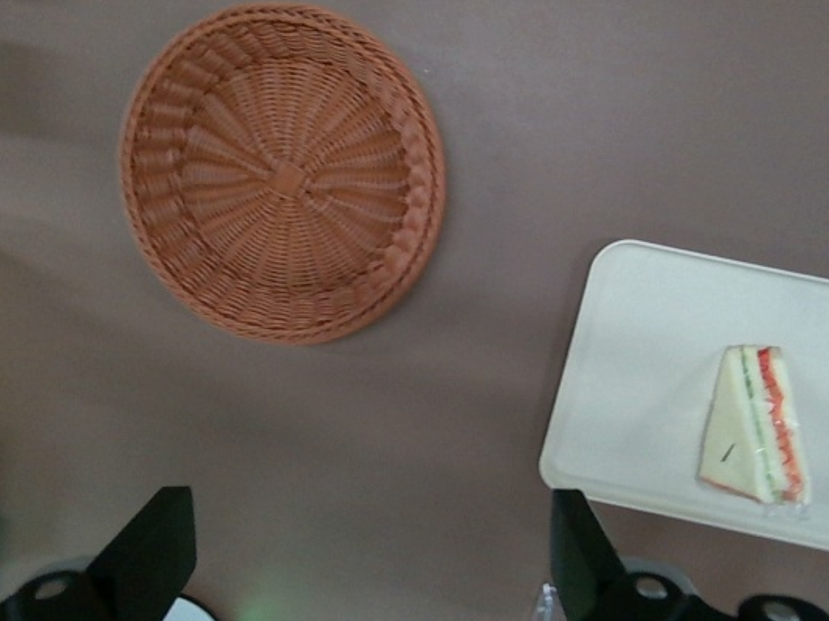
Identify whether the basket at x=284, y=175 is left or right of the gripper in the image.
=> Left, I think.
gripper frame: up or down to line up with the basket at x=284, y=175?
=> It's up.
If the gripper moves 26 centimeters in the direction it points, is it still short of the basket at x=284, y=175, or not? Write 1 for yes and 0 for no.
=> 1
